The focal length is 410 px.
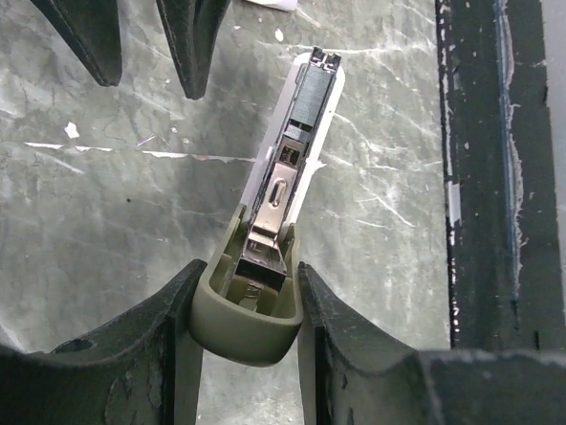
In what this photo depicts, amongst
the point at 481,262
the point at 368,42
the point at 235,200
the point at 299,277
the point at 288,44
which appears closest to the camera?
the point at 299,277

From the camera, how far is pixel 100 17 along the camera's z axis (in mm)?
162

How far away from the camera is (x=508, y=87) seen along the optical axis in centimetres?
34.6

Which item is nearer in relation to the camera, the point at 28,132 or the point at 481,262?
the point at 28,132

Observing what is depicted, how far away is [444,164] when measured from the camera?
1.044 ft

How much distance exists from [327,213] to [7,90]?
193mm

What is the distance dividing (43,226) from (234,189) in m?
0.105

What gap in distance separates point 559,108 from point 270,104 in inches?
10.92

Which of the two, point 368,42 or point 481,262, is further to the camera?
point 481,262

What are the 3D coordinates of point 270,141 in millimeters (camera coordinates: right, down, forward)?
(-6, -35, 204)

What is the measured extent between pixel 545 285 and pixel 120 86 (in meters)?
0.352

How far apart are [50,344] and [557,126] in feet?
1.382

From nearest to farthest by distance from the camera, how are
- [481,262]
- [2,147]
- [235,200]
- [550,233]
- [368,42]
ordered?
[2,147] → [235,200] → [368,42] → [481,262] → [550,233]

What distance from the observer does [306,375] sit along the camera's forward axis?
0.107 metres

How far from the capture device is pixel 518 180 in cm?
34.1

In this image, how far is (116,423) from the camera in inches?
2.32

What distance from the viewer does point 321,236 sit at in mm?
270

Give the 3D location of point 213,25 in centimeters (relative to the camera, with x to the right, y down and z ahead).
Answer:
(-2.8, -7.6, 16.8)

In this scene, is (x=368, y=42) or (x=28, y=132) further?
(x=368, y=42)

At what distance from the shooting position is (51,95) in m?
0.213

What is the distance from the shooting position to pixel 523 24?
0.362 meters

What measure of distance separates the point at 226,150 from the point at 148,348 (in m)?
0.186

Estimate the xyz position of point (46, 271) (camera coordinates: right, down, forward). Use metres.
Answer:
(-0.121, 0.030, 0.205)
